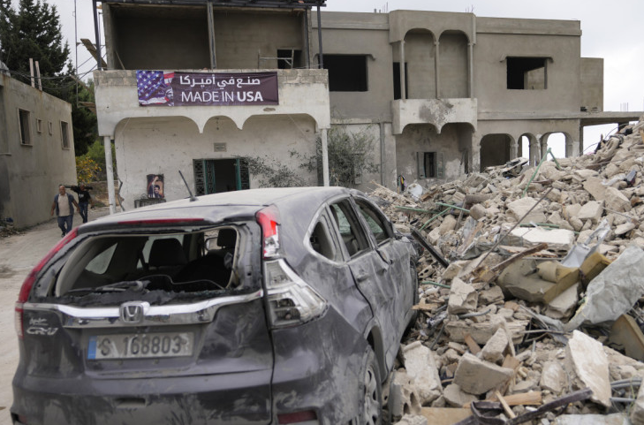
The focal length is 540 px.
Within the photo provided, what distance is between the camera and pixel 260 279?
2.54 metres

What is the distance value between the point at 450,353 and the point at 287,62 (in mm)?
17093

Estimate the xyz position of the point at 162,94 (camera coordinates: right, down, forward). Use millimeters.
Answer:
(-4574, -3407, 16017)

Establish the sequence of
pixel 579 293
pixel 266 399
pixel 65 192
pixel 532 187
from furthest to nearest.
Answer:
pixel 65 192 > pixel 532 187 > pixel 579 293 > pixel 266 399

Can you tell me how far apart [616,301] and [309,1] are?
49.1ft

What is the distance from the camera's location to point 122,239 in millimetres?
3499

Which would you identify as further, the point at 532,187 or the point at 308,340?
the point at 532,187

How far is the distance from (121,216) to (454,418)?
2451 mm

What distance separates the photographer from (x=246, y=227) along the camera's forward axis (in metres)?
2.68

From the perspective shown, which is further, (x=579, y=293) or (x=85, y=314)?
(x=579, y=293)

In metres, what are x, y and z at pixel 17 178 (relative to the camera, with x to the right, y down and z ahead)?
(-10.47, -1.16, 19.50)

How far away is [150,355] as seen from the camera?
2558 millimetres

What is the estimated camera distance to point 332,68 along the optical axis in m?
23.3

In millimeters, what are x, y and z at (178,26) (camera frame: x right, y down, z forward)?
(-5033, -6543, 19451)

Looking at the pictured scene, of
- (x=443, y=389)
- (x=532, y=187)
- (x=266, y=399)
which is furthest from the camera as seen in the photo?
(x=532, y=187)

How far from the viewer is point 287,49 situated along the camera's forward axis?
64.8 ft

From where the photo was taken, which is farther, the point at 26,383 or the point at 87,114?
the point at 87,114

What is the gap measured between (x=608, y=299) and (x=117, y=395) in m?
4.01

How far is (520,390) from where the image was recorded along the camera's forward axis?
370cm

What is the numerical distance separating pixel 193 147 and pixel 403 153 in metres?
8.53

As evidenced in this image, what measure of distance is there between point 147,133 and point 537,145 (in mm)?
15787

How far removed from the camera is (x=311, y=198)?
3410 millimetres

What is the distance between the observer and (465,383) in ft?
12.4
